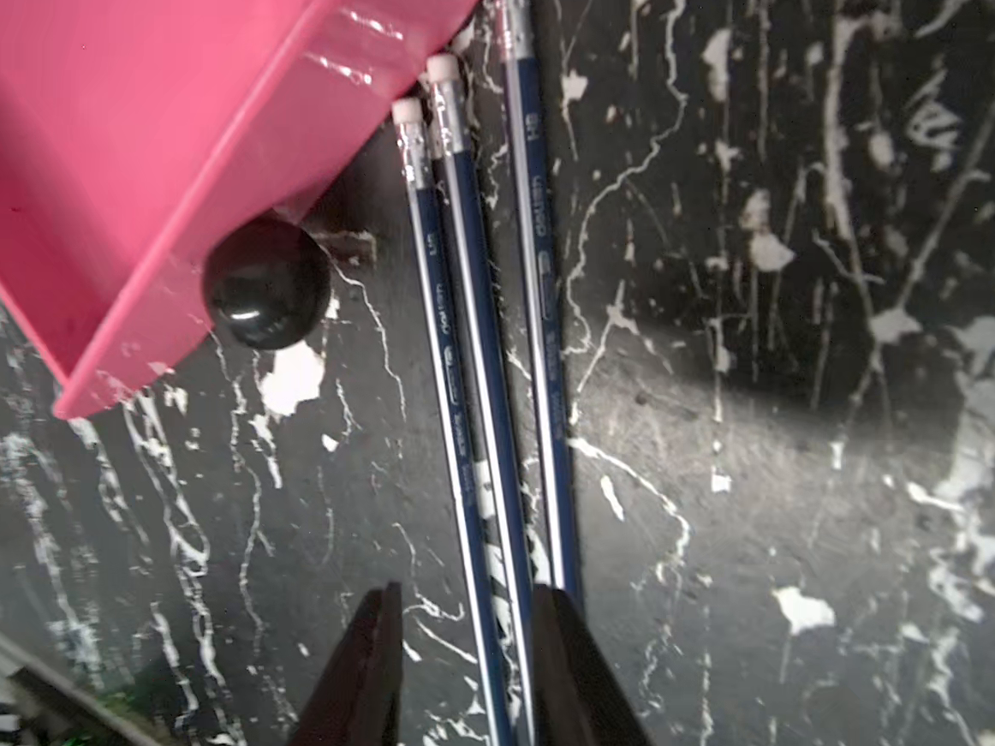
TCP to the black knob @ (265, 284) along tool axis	2in
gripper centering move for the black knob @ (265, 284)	Left 2in, up 1in
